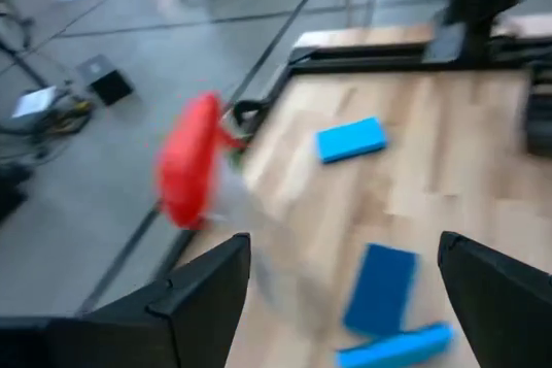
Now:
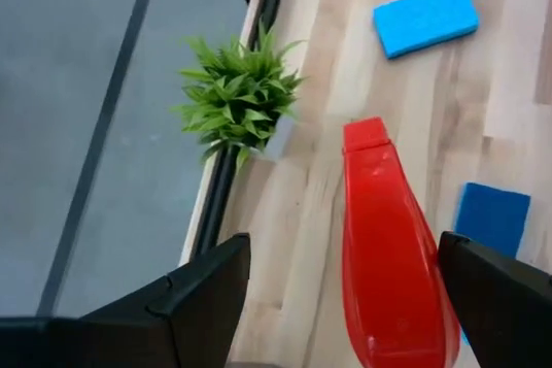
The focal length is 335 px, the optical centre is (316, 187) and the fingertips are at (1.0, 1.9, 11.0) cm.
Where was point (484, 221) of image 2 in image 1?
[380, 272]
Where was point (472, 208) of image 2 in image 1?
[371, 263]
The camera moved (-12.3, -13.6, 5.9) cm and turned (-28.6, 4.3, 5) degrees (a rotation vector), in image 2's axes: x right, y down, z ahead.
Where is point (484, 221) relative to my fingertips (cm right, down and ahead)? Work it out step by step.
In image 1: (380, 272)
Lens distortion: small
Without the rotation = (380, 272) rotated by (28.6, -4.3, -5) degrees = (354, 97)
Parallax in x = 354 - 484 = -130 px
Pixels from centre = 354 - 316 = 38 px
Depth = (focal length * move right - pixels from centre * move ahead) / parallax = (335 * (-12.3) - 38 * 5.9) / (-130) = (-4120.5 - 224.2) / (-130) = -4344.7 / (-130) = 33.4 cm
Right of the camera ~ 16.9 cm
Down from the camera ~ 3.4 cm
Offset = (right, down, depth) - fingertips = (16.9, 3.4, 33.4) - (1.0, 1.9, 11.0) = (15.9, 1.5, 22.4) cm
Between the fingers? no
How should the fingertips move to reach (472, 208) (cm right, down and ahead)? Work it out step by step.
In image 1: (371, 263)
Lens distortion: small
Without the rotation = (371, 263) rotated by (28.6, -4.3, -5) degrees = (345, 88)
Parallax in x = 345 - 472 = -127 px
Pixels from centre = 345 - 316 = 29 px
Depth = (focal length * move right - pixels from centre * move ahead) / parallax = (335 * (-12.3) - 29 * 5.9) / (-127) = (-4120.5 - 171.1) / (-127) = -4291.6 / (-127) = 33.8 cm
Right of the camera ~ 15.9 cm
Down from the camera ~ 2.1 cm
Offset = (right, down, depth) - fingertips = (15.9, 2.1, 33.8) - (1.0, 1.9, 11.0) = (14.9, 0.2, 22.8) cm
Between the fingers? no
